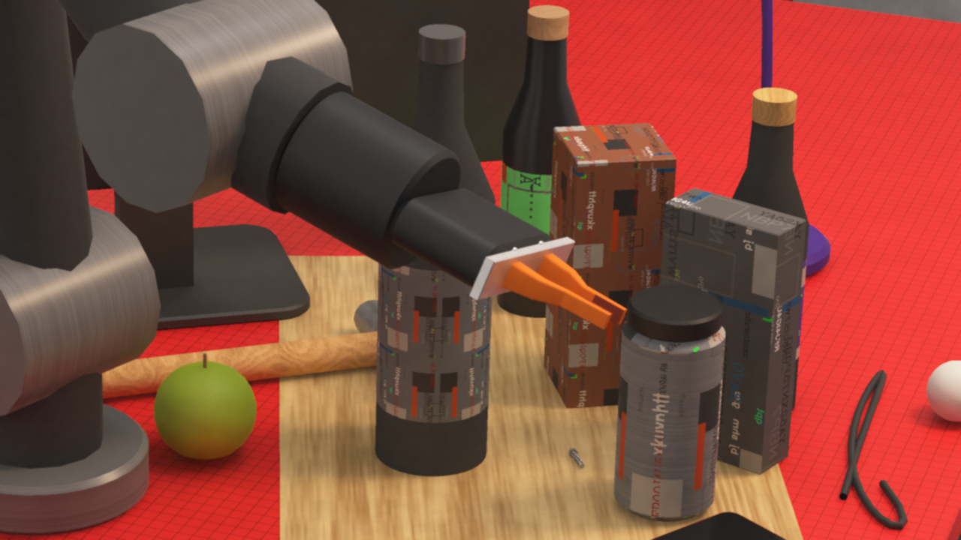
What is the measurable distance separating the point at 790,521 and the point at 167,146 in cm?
54.2

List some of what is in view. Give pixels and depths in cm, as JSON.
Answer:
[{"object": "bolt", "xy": [576, 457], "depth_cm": 209.9}]

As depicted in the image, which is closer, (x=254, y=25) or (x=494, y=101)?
(x=254, y=25)

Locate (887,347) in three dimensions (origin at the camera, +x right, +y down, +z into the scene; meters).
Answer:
(0.300, 0.057, 2.294)

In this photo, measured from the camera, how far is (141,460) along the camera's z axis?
6.623 feet

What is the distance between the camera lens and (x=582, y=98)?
9.093 ft

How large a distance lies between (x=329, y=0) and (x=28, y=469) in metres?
0.484

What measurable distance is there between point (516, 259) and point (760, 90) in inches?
19.28

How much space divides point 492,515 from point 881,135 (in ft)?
2.657

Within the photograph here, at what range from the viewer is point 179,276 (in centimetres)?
232.7

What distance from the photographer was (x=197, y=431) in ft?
6.749

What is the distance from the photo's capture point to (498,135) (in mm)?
2382

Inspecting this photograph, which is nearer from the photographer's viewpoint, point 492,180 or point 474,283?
point 474,283

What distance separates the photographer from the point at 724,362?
6.833 feet

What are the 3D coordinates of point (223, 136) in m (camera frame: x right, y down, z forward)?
(-0.141, -0.074, 1.706)

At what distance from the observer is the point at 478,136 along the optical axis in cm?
237.8

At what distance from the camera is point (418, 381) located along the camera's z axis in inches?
80.74

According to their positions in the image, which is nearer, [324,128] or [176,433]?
[324,128]
